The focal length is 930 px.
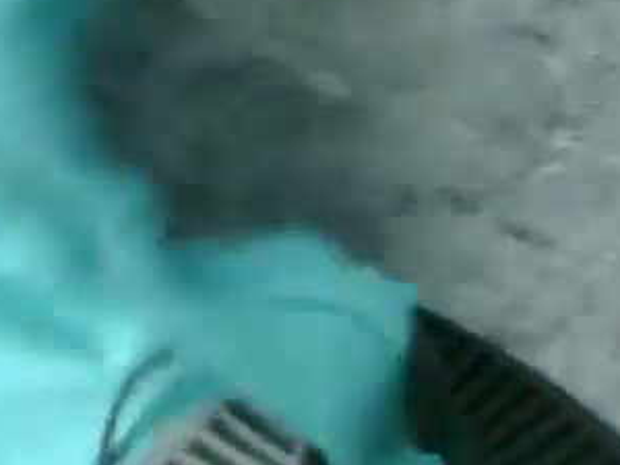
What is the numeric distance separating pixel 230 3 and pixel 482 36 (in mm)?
67

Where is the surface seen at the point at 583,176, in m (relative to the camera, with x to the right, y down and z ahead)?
(0.069, -0.014, 0.231)

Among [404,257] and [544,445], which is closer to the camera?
[544,445]

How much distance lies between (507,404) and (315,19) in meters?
0.157

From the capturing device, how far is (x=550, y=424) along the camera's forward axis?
103 millimetres

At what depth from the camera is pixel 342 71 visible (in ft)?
0.800

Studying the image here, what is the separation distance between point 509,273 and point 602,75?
0.056m

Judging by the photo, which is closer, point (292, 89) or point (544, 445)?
point (544, 445)

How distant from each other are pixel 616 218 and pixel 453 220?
42 mm

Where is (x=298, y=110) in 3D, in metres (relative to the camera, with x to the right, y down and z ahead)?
(-0.003, -0.032, 0.247)

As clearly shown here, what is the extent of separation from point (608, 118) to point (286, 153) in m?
0.085

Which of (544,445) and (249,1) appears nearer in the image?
(544,445)

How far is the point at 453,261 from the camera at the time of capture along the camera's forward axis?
24.3 cm

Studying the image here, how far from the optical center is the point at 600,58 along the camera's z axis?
226mm

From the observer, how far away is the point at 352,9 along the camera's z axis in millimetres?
241

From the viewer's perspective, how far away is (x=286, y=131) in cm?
24.9

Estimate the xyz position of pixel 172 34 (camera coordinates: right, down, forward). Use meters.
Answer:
(-0.036, -0.052, 0.250)

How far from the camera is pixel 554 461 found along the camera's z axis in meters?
0.097

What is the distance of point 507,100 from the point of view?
0.765 feet

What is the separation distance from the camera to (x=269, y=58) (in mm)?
247

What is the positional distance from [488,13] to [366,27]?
0.105 ft
